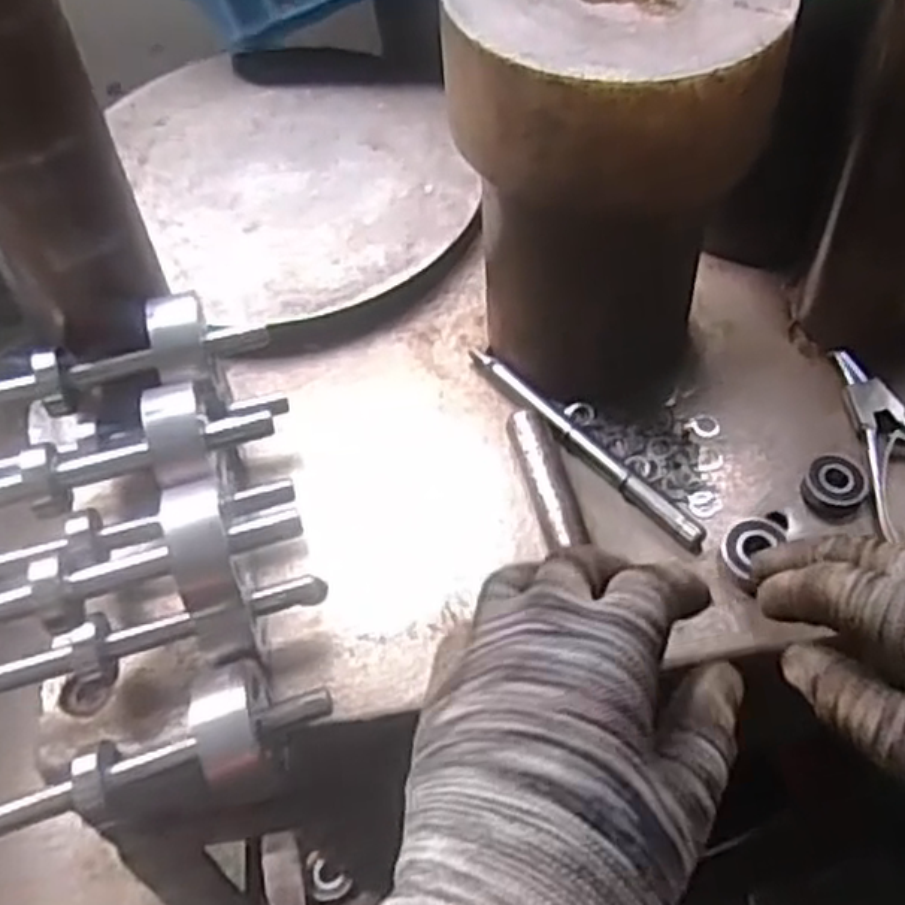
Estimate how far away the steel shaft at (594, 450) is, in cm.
52.3
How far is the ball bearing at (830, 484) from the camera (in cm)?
50.9
